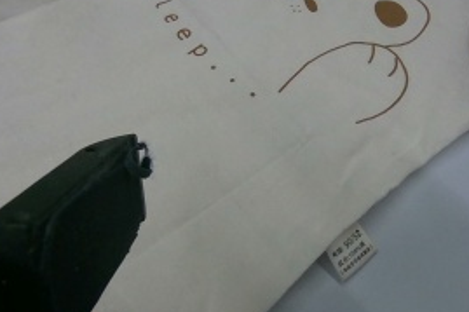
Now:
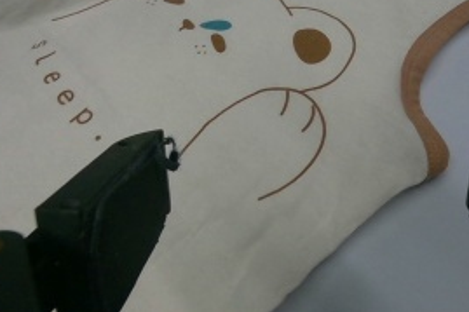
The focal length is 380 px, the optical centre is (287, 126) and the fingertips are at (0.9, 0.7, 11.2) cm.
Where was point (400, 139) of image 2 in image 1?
out of view
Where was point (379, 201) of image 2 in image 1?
[460, 130]
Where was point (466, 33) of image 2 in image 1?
out of view
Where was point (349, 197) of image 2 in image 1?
[433, 126]
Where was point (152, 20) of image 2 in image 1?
out of view
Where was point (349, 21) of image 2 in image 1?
out of view
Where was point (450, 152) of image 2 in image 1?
out of view
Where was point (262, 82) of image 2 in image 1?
[351, 37]
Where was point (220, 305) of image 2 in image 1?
[331, 197]
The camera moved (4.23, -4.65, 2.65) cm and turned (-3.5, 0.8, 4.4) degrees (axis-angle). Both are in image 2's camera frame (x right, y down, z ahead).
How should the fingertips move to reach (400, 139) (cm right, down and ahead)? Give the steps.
Same point in image 1: out of view, so can't triangulate
Estimated depth: about 17.6 cm
Right of the camera = (x - centre x) * depth / focal length = (400 - 287) * 17.6 / 380 = 5.2 cm
Down from the camera = (y - centre y) * depth / focal length = (139 - 126) * 17.6 / 380 = 0.6 cm
Offset = (right, down, depth) - fingertips = (5.2, 0.6, 17.6) - (0.9, 0.7, 11.2) = (4.3, -0.1, 6.4) cm
If I closed now, would that point be between the fingertips? no
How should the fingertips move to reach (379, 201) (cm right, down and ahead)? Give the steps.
Same point in image 1: (460, 130)
Lens distortion: small
Without the rotation = (460, 130) rotated by (3.5, -0.8, -4.4) degrees = (453, 94)
Disparity in y = 94 - 201 = -107 px
Pixels from centre = 94 - 126 = -32 px
Depth = (focal length * move down - pixels from centre * move ahead) / disparity = (380 * (-4.65) - (-32) * 2.65) / (-107) = (-1767 - (-84.8)) / (-107) = -1682.2 / (-107) = 15.7 cm
Right of the camera = (x - centre x) * depth / focal length = (379 - 287) * 15.7 / 380 = 3.8 cm
Down from the camera = (y - centre y) * depth / focal length = (201 - 126) * 15.7 / 380 = 3.1 cm
Offset = (right, down, depth) - fingertips = (3.8, 3.1, 15.7) - (0.9, 0.7, 11.2) = (2.9, 2.4, 4.5) cm
If I closed now, would that point be between the fingertips? no
